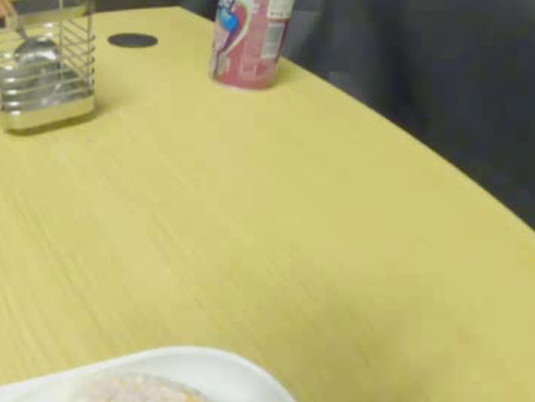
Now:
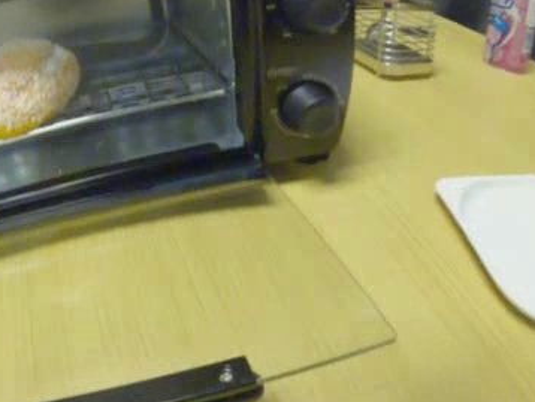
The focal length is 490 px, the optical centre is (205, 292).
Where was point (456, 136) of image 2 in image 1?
[66, 239]
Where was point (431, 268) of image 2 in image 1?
out of view
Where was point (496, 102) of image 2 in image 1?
[204, 145]
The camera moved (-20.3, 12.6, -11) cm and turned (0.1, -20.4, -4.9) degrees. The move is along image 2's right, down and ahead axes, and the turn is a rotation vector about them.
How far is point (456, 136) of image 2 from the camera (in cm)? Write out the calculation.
Same point in image 1: (66, 239)
Lens distortion: too large to triangulate
Depth ~ 37.8 cm
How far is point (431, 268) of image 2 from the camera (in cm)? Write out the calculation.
Same point in image 1: out of view, so can't triangulate
Depth ~ 26.7 cm
